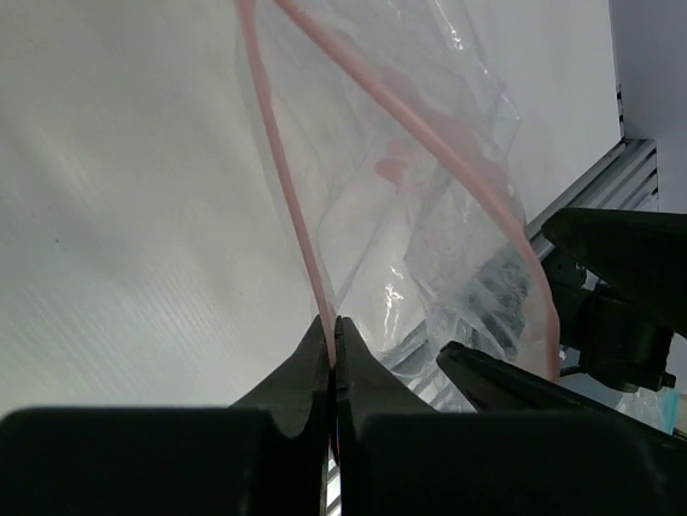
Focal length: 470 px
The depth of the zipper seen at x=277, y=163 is 302 mm.
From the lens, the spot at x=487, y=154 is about 428 mm away.
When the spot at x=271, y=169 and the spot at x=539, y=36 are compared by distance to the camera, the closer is the spot at x=271, y=169.
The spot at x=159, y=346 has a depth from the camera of 286 mm.
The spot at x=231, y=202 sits 296 mm from the camera.
